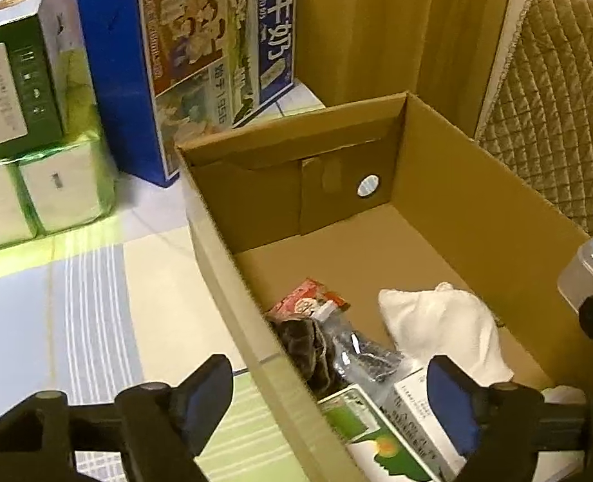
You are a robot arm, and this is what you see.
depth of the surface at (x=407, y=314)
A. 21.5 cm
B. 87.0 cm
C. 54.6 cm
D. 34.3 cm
D

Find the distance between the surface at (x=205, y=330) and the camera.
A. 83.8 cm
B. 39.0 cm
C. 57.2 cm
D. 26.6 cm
B

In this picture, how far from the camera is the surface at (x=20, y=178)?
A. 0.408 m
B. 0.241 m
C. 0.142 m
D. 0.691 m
A

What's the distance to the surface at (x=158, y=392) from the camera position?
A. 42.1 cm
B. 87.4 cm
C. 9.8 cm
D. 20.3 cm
C

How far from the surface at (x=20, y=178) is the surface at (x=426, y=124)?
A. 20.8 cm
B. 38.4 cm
B

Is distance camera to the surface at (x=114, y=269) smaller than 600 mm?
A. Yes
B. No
A

